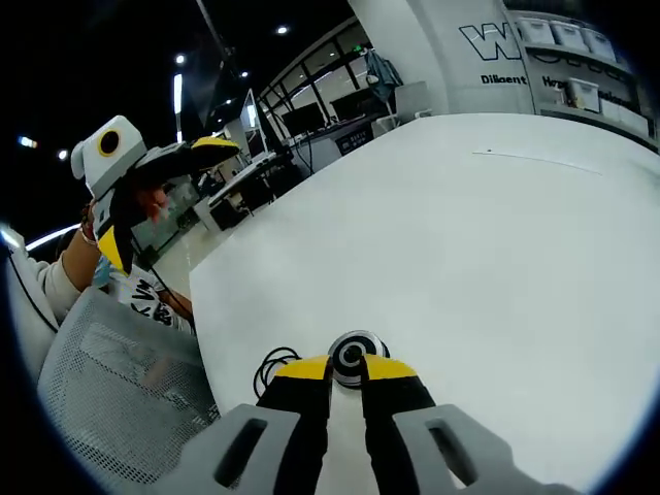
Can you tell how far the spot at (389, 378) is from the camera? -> 3.1 inches
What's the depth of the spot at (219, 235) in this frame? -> 129.3 inches
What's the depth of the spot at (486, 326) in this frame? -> 4.9 inches
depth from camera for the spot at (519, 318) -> 4.5 inches
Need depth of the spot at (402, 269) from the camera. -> 8.1 inches
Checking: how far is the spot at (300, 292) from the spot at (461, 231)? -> 7.5 inches
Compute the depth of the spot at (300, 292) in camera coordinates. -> 9.5 inches
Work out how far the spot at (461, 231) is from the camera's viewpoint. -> 8.2 inches
